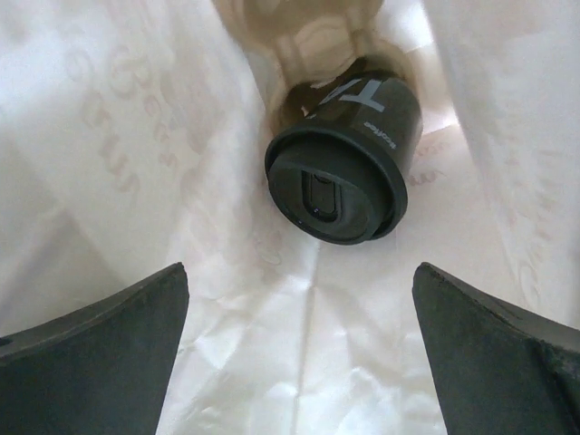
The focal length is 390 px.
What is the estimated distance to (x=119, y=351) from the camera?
0.309 ft

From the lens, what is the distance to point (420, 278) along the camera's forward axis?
138 mm

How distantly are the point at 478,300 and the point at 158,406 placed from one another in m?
0.10

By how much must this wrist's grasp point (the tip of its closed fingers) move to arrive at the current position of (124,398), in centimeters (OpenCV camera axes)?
(-4.5, 2.5, -5.2)

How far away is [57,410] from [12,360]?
16 millimetres

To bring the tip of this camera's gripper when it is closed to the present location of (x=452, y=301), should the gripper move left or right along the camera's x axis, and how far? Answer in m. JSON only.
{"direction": "right", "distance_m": 0.041}

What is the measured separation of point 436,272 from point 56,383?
4.17 inches

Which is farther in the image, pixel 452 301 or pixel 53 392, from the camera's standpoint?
pixel 452 301

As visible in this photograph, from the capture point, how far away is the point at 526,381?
2.83 inches

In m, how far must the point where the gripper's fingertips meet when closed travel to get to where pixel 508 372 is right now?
0.08

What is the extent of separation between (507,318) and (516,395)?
0.057 feet

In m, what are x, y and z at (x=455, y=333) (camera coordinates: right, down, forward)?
(0.045, 0.032, 0.105)

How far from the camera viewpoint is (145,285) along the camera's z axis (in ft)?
0.38

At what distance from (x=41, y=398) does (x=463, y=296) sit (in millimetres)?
96

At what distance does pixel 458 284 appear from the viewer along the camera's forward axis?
11.2cm

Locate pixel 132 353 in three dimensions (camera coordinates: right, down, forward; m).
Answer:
(-0.041, 0.035, 0.102)

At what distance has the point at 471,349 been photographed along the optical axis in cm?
9.5

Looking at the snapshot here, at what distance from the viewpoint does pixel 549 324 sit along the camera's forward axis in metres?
0.08

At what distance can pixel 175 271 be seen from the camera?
13.6 cm

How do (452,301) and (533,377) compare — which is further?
(452,301)

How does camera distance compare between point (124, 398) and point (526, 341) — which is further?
point (124, 398)

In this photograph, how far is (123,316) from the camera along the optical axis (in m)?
0.10

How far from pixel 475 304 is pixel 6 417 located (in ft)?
0.32

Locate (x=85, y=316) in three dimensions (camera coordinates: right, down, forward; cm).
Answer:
(-4.8, 2.3, 9.2)
